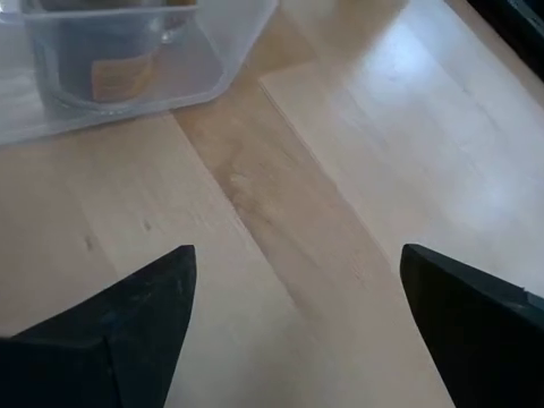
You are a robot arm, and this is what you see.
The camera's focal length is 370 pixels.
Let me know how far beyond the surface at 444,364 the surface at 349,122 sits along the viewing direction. ~9.6 cm.
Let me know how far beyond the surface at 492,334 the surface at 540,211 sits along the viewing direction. ~13.7 cm.
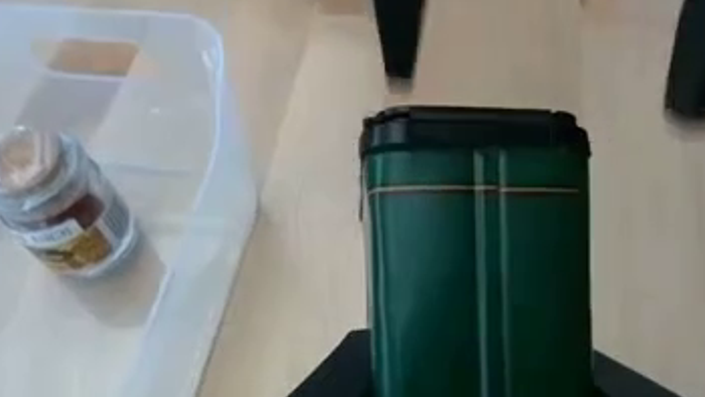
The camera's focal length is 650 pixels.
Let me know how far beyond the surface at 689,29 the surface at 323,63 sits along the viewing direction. ~24.0 cm.
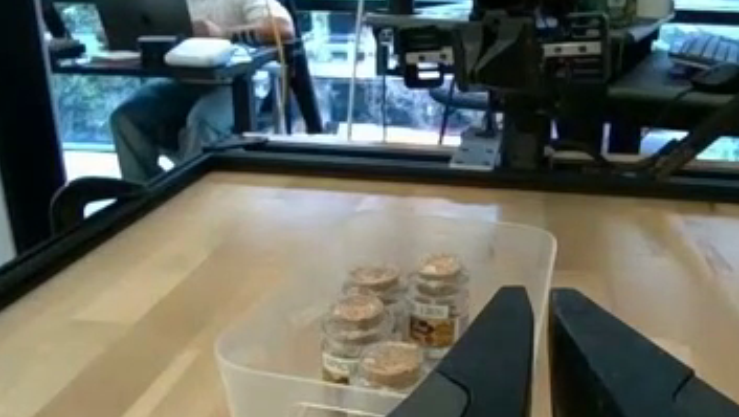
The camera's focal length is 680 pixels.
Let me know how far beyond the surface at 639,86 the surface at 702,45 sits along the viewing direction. ~16.3 cm.
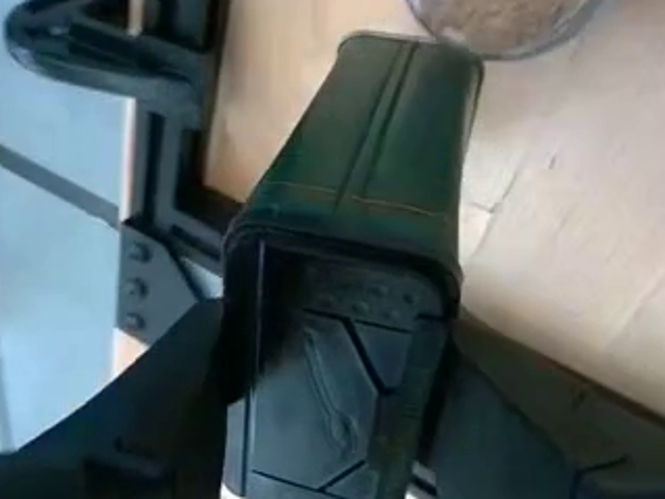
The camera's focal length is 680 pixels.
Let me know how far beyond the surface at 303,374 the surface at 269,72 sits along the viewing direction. ~12.1 cm.
